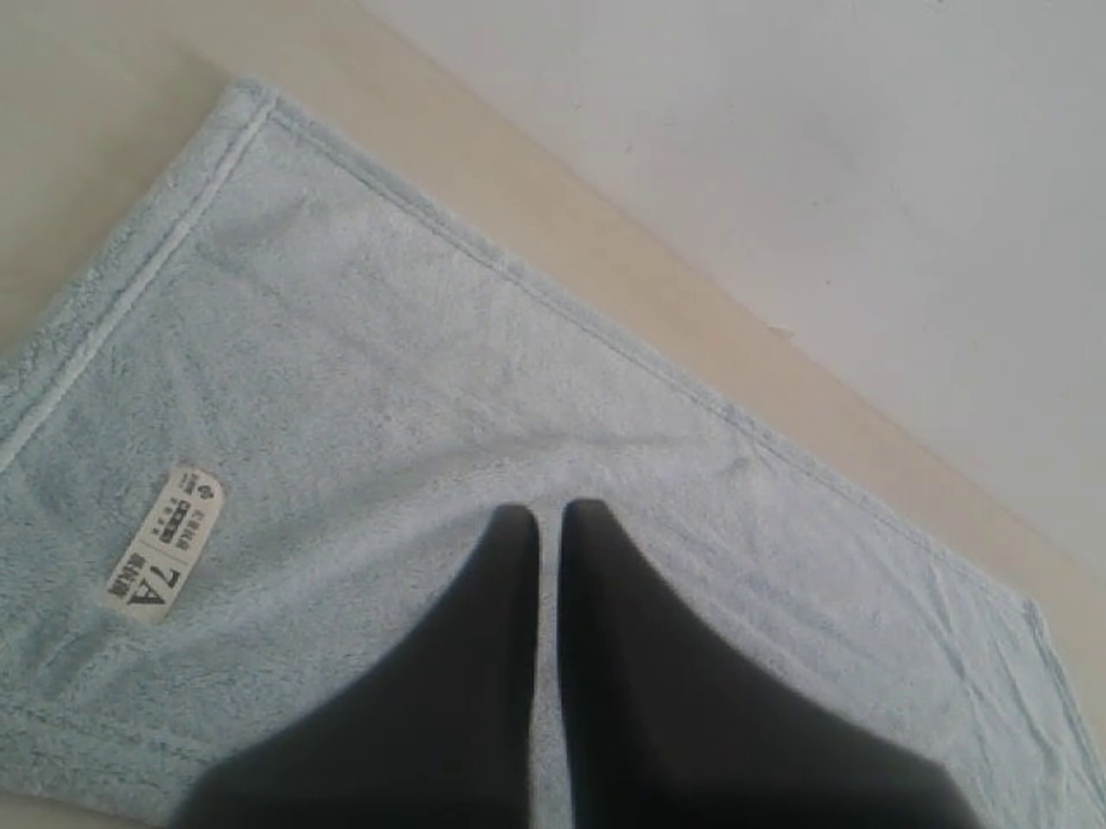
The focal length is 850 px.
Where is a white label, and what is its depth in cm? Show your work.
Position in the image: (165, 560)
Edges: (140, 527), (197, 559)
Size in the image = √((197 − 140)² + (559 − 527)²) = 65 px
Physical size ≈ 2.1 cm
Distance = focal length × physical size ÷ size in the image = 850 × 2.1 ÷ 65 = 27.5 cm
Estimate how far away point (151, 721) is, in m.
0.249
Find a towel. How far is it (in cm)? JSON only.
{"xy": [400, 398], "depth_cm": 39.7}
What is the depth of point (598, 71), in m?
0.633
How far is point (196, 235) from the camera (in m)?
0.376
